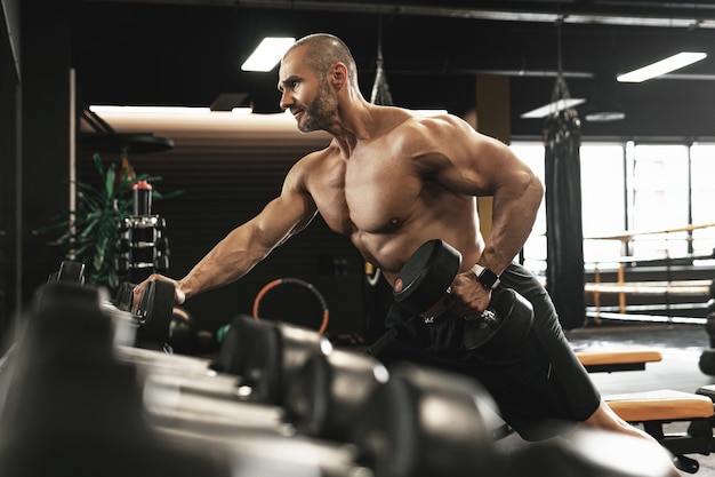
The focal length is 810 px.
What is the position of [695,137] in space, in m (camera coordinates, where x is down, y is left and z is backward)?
(-1.53, -5.15, -12.37)

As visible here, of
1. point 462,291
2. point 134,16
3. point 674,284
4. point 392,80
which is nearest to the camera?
point 462,291

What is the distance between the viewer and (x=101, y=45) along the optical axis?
7.16 metres

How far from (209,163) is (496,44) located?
12.5 ft

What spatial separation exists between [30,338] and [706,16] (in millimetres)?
8160

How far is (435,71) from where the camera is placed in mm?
7602

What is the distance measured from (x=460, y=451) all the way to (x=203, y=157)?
9.66 m

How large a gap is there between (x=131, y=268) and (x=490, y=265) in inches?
60.8

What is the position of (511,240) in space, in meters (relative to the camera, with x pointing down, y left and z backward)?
(0.01, -0.38, -2.01)

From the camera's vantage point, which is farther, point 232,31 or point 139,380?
point 232,31

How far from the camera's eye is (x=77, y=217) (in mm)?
5336

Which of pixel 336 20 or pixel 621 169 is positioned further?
pixel 621 169

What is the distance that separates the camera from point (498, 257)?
199cm

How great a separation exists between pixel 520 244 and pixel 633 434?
0.53 metres

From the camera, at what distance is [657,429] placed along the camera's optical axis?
3.10m

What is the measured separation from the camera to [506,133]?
30.9 feet

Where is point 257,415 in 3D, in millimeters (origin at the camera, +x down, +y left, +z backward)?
(86, 49, -394)

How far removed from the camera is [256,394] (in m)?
0.46

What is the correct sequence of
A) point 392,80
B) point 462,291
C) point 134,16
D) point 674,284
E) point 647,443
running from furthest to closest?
point 674,284 → point 392,80 → point 134,16 → point 462,291 → point 647,443

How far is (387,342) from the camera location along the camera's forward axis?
2219 millimetres

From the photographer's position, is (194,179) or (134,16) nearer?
(134,16)

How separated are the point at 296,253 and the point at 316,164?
7.30 m

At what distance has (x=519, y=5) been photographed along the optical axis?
7.00 m
